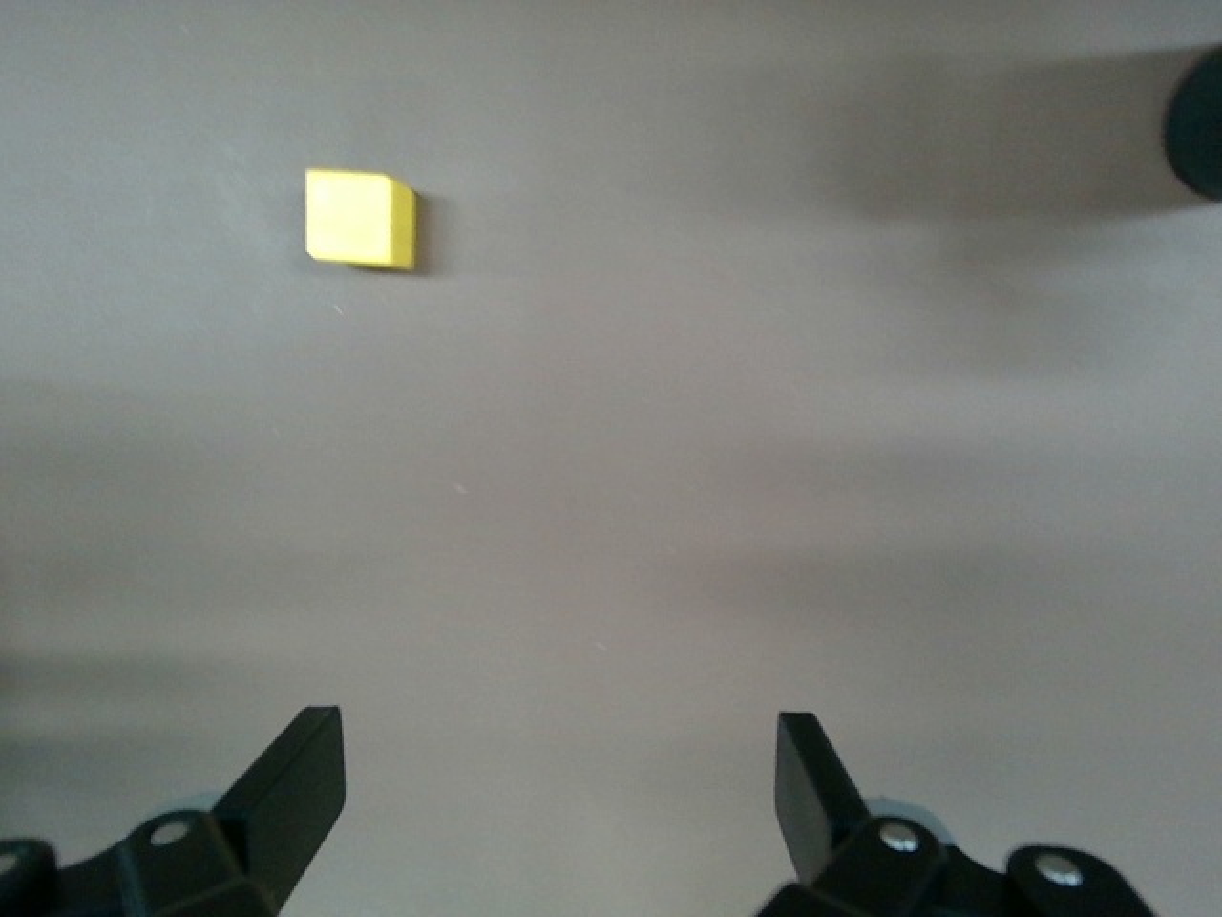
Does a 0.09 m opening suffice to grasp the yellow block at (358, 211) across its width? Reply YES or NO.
YES
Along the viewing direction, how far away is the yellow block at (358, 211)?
approximately 16.8 in
